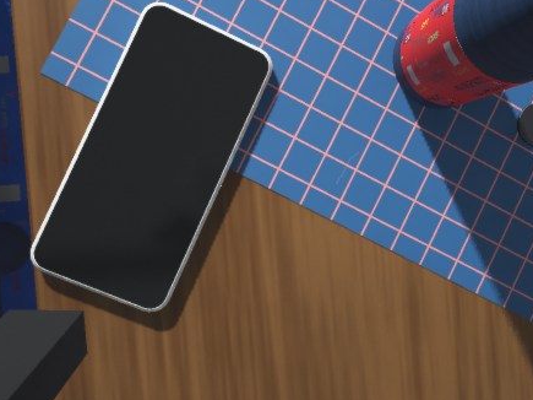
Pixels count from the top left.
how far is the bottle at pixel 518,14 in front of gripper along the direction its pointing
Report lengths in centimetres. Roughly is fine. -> 11 centimetres
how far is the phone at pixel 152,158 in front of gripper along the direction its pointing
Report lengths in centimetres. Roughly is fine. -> 19 centimetres
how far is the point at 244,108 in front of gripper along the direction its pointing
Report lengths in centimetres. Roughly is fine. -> 20 centimetres
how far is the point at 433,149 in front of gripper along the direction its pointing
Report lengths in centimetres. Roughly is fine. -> 22 centimetres
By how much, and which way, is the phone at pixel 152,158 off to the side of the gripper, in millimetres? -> left by 83 millimetres
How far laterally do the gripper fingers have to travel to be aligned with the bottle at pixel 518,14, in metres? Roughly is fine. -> right by 0.07 metres
